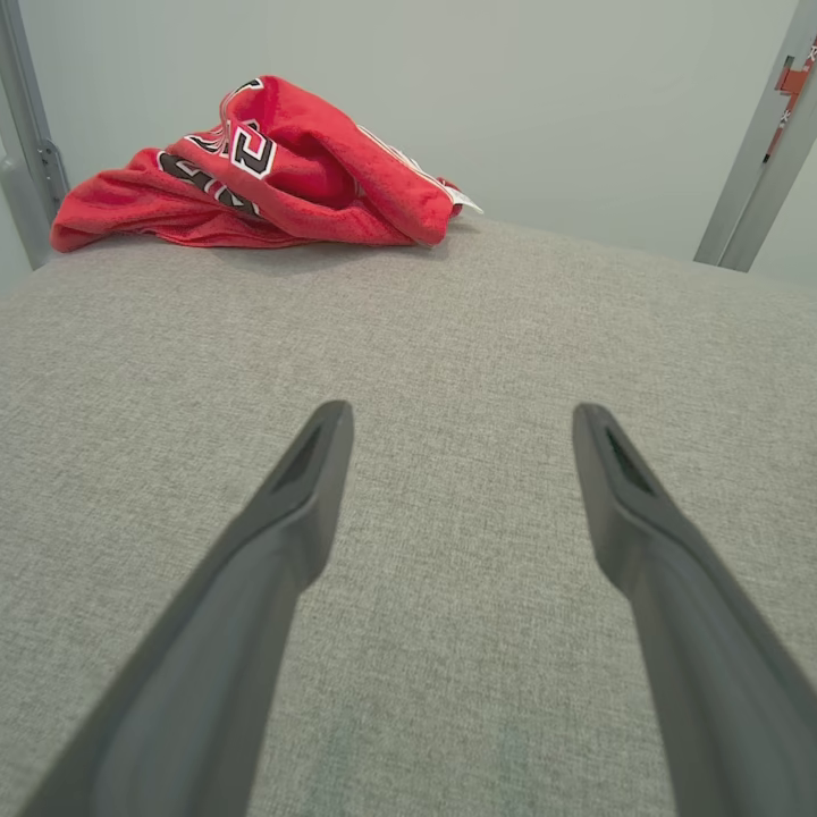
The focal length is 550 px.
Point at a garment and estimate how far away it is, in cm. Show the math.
Location: (287, 177)
Edge pixels: (262, 77), (265, 246)
Apparent size = sqrt((265 - 262)^2 + (246 - 77)^2) = 169 px
Real size ≈ 10.0 cm
Depth = focal length * real size / apparent size = 550 * 10.0 / 169 = 32.5 cm
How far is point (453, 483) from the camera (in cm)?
22.1
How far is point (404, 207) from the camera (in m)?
0.34
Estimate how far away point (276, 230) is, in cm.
35.8
